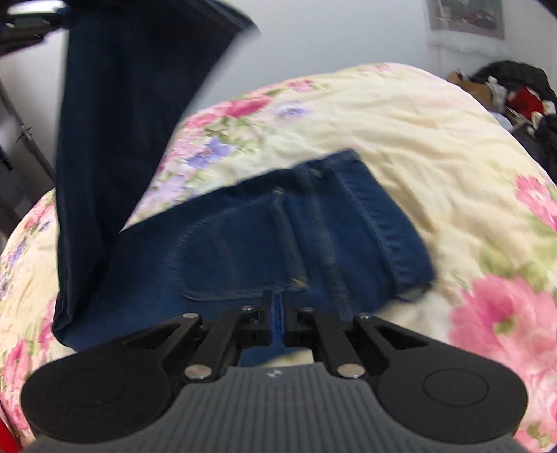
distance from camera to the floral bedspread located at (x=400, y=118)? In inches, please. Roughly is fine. 15
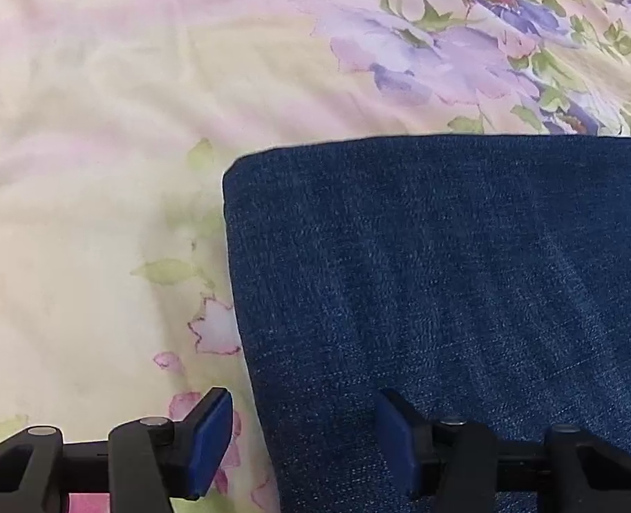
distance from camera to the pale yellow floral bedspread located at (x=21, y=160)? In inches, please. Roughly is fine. 8
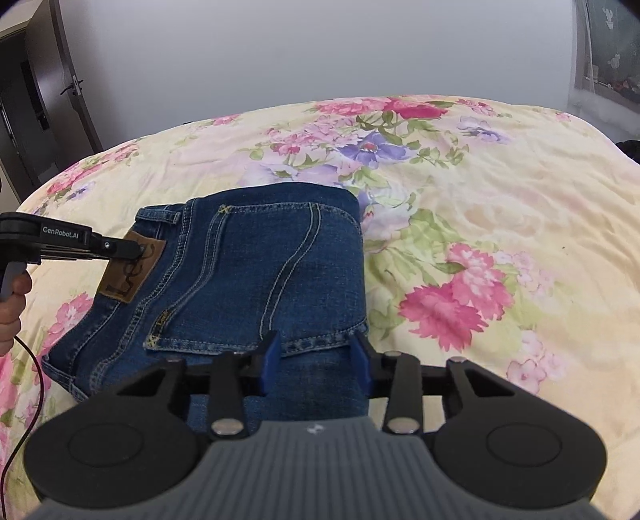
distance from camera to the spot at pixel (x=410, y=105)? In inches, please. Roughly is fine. 19
